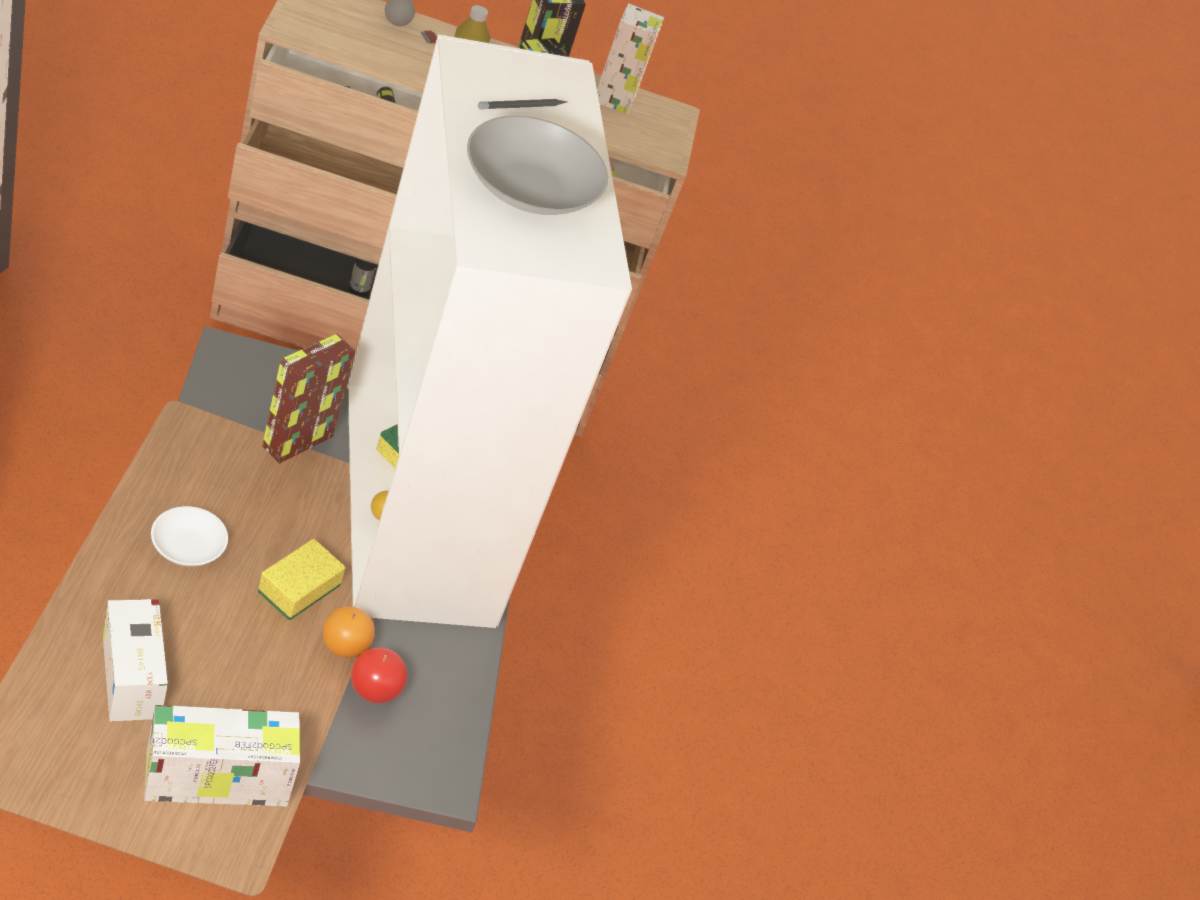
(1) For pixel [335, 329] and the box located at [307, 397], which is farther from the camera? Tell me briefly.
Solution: That would be pixel [335, 329].
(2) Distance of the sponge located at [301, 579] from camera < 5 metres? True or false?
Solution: True
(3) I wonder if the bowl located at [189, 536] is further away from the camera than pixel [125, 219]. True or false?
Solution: False
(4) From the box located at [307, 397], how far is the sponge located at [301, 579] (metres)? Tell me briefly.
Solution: The distance is about 0.26 metres.
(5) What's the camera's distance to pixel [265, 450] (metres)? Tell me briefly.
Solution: 2.46 metres.
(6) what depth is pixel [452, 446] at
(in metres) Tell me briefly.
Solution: Estimated at 2.09 metres.
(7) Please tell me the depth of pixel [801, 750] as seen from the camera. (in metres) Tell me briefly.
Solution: Estimated at 3.41 metres.
